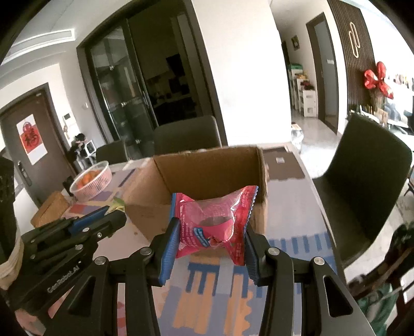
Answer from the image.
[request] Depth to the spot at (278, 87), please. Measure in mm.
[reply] Its depth is about 1051 mm.
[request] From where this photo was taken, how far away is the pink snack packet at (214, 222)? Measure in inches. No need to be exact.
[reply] I'd estimate 4 in.
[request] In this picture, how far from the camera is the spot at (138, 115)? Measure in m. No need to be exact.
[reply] It's 1.60 m away.
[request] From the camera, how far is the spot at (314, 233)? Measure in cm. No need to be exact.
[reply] Depth: 26 cm.
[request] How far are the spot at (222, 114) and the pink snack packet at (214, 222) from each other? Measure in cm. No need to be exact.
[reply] Best guess: 134 cm.
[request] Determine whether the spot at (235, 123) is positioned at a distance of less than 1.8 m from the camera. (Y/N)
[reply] Y
